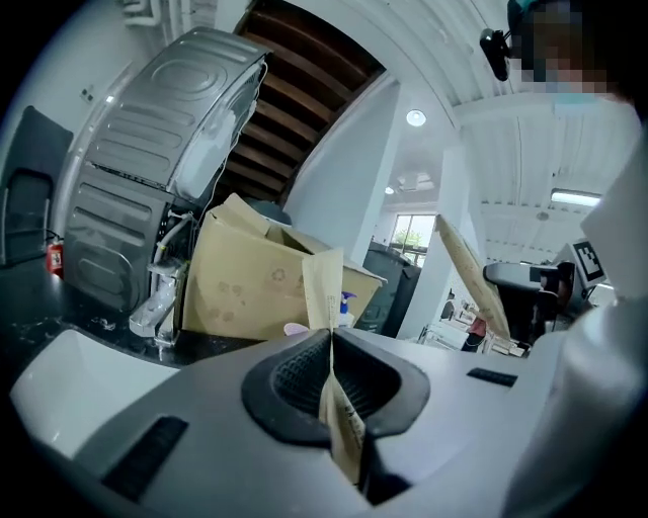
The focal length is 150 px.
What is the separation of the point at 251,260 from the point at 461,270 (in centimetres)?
37.1

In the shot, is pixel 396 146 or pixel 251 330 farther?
pixel 396 146

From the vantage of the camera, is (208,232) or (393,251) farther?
(393,251)

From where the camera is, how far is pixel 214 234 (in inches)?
10.45

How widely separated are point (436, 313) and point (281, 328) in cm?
122.7

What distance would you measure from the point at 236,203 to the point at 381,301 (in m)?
1.117

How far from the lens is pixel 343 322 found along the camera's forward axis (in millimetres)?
364

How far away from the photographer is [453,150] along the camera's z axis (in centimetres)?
112.4

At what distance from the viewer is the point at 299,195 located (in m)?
1.742

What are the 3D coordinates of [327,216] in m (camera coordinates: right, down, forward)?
(0.016, -0.287, 1.051)

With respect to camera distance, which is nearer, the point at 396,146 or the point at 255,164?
the point at 396,146

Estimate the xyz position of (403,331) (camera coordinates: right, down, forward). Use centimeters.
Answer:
(68.7, 65.8, 118.4)

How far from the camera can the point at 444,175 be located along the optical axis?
46.88 inches

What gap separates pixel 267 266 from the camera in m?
0.324

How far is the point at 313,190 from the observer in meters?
1.427

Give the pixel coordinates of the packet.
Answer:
[326, 291]

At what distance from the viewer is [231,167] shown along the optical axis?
1.543 meters

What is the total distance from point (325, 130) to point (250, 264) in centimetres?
163.0
